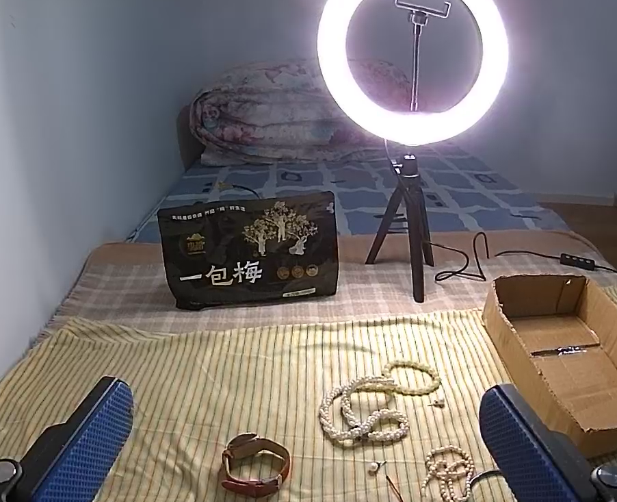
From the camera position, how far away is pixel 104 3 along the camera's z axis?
0.670 meters

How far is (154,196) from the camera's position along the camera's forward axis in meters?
1.041

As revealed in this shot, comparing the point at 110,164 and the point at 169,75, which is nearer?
the point at 110,164

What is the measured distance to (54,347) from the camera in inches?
18.32

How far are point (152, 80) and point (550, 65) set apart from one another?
5.750 feet

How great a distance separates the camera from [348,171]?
123.1 centimetres

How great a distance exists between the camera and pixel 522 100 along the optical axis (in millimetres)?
1730

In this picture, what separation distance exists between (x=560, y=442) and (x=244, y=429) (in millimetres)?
354

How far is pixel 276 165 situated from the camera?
128.6 cm

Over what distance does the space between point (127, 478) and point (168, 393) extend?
0.113 m

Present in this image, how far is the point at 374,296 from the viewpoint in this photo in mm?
598

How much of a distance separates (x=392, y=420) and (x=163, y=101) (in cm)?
104.6

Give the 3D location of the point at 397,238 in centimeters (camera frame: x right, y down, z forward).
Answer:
(16.4, -2.3, 77.1)

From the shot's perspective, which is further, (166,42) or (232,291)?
(166,42)

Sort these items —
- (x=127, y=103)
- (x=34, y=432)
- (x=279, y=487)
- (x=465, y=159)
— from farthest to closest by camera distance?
(x=465, y=159), (x=127, y=103), (x=34, y=432), (x=279, y=487)

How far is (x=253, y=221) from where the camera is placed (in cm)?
54.9

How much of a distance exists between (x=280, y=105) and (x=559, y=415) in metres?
1.152

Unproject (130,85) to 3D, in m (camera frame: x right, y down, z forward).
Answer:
(-0.403, -0.378, 0.849)

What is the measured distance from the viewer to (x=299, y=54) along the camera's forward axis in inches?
64.21

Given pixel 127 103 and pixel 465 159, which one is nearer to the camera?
pixel 127 103

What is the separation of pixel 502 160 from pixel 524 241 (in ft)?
4.291

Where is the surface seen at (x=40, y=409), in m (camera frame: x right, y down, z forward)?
(-0.295, 0.172, 0.372)

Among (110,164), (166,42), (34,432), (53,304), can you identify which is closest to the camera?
(34,432)
